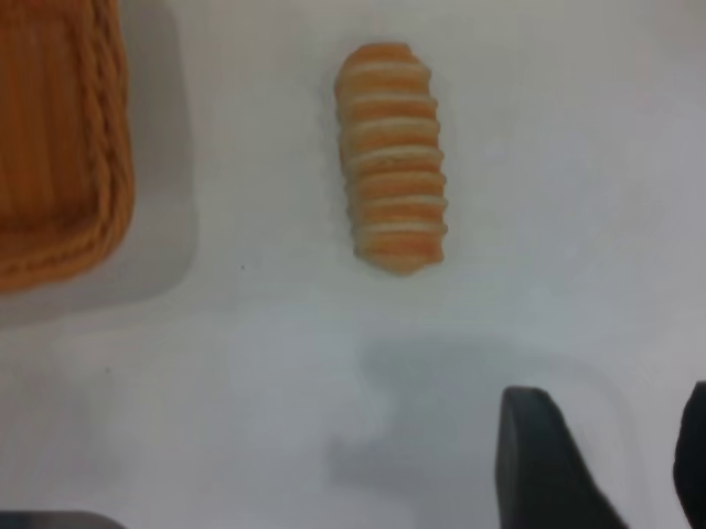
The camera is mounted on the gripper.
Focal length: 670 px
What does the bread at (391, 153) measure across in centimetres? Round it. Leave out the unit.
6

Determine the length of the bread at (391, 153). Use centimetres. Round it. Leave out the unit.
14

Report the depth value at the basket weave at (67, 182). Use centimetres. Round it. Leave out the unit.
42

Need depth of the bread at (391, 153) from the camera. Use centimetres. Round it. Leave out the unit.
40

